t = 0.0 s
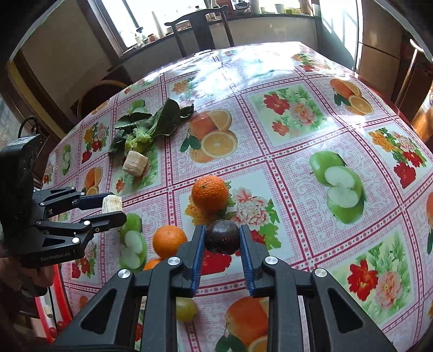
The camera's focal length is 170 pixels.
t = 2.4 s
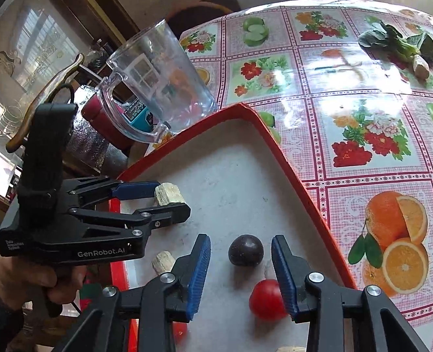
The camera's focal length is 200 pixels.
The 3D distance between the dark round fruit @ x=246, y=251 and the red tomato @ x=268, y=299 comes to 4 centimeters.
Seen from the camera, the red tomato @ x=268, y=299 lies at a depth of 11 centimeters.
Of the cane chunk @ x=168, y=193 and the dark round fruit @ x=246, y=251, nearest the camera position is the dark round fruit.
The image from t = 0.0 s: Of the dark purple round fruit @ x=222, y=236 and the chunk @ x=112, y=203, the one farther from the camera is the chunk.
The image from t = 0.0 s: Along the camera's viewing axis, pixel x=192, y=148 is 22 centimeters out.
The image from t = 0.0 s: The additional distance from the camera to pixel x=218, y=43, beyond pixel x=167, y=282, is 85 centimeters.
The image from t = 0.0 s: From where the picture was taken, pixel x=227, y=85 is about 25 centimeters away.
